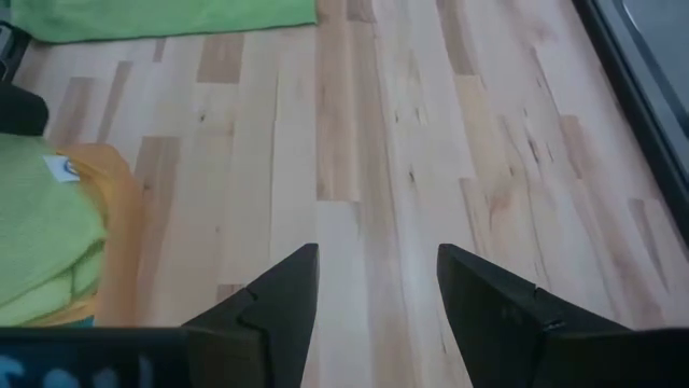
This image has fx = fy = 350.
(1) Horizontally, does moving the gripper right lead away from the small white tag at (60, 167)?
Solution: Yes.
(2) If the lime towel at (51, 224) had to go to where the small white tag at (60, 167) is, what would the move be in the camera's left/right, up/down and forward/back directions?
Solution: Right by 0.003 m / up by 0.042 m / forward by 0.005 m.
